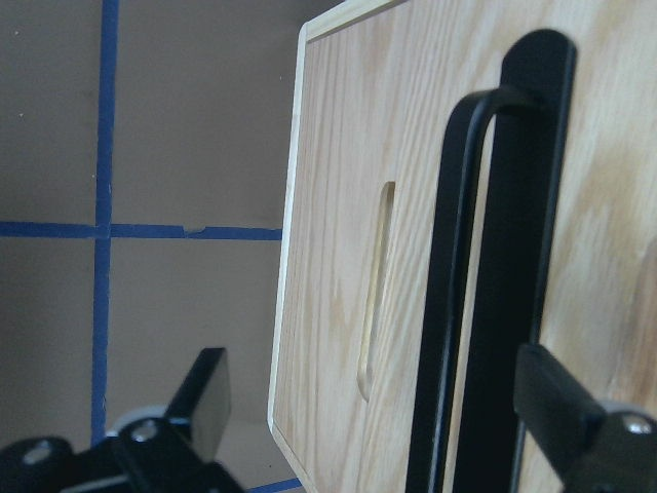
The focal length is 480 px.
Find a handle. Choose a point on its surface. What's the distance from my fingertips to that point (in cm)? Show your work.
Where the fingertips would meet: at (371, 361), depth ~ 15.9 cm
Handle: at (530, 102), depth ~ 15.8 cm
Ahead = object depth - fingertip depth = 15.8 - 15.9 = -0.1 cm
Right of the fingertips ~ 5.2 cm
Down from the fingertips ~ -8.6 cm
Total distance = sqrt(ahead**2 + right**2 + down**2) = sqrt((-0.1)**2 + 5.2**2 + (-8.6)**2) = 10.1 cm
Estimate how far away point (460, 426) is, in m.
0.18
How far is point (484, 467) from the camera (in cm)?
17.3
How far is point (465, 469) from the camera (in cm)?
17.8
